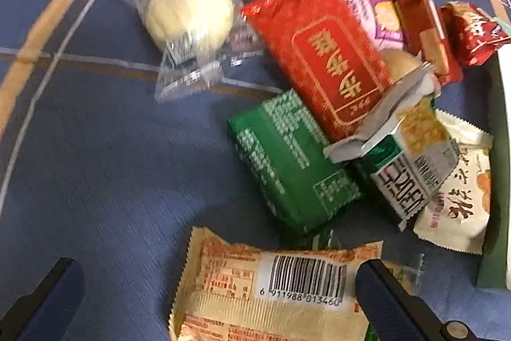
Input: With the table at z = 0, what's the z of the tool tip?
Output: 4.0 centimeters
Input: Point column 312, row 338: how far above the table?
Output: 5.1 centimeters
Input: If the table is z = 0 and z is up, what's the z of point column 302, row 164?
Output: 2.3 centimeters
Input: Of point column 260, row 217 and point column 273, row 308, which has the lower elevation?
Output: Point column 260, row 217
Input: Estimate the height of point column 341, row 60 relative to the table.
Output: 3.2 centimeters
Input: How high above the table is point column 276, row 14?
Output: 3.5 centimeters
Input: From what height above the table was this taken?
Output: 17.5 centimeters
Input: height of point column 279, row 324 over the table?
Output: 4.5 centimeters
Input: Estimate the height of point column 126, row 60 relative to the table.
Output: 0.0 centimeters
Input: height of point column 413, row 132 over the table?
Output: 5.2 centimeters
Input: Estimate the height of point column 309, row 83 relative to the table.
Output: 2.4 centimeters
